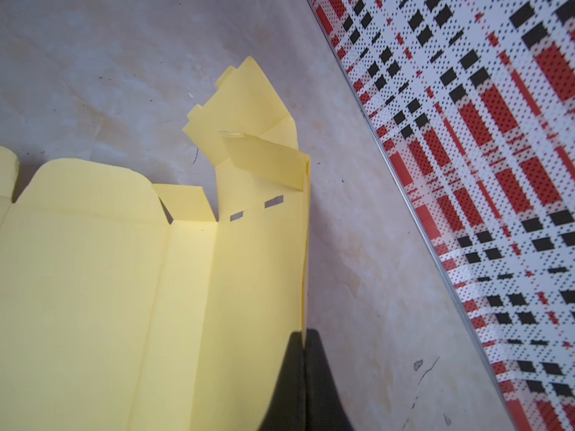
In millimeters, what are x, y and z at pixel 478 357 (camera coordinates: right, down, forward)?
(324, 225, 397)

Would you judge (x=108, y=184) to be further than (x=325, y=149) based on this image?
No

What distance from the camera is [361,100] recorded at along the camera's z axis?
20.51 inches

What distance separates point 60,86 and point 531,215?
23.81 inches

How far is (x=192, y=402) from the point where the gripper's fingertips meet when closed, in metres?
0.149

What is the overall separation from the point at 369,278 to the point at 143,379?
0.882 feet

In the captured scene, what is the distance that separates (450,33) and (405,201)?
0.893ft

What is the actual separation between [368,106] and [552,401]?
0.589m

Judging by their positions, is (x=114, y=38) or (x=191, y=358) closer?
(x=191, y=358)

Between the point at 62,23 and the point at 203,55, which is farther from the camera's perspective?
the point at 203,55

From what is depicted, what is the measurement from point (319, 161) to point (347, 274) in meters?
0.160

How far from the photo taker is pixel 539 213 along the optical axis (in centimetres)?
34.2

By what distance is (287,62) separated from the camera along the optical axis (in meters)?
0.403

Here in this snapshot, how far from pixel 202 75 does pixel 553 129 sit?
47.4cm

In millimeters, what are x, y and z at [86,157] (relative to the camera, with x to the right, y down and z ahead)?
(-177, -48, 222)

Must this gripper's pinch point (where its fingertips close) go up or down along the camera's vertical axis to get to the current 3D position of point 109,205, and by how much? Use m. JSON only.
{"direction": "up", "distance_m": 0.056}

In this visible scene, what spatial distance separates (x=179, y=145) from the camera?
26.6 centimetres

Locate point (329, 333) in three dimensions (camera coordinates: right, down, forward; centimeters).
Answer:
(4.9, 12.7, 27.9)

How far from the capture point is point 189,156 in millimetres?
268

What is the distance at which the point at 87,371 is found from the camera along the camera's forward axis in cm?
17.8

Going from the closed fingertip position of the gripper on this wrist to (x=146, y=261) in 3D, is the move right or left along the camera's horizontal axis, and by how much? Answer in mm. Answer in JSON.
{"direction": "left", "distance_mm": 122}

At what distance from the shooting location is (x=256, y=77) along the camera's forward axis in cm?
14.1

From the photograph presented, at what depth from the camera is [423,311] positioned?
36.7cm

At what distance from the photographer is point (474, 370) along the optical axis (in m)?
0.381

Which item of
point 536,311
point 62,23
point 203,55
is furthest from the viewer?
point 536,311

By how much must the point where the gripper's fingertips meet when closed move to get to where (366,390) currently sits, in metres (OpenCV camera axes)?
(0.087, 0.140, 0.183)

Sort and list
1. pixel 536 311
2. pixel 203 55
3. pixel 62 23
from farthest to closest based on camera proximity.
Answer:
pixel 536 311, pixel 203 55, pixel 62 23
